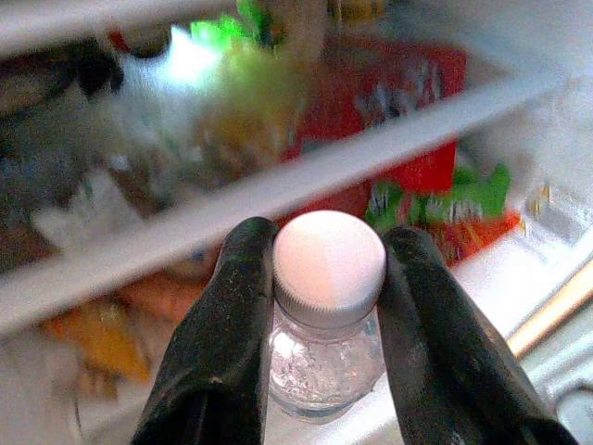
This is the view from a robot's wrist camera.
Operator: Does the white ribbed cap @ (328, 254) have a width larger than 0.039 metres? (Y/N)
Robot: N
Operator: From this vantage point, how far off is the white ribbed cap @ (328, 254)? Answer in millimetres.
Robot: Approx. 89 millimetres
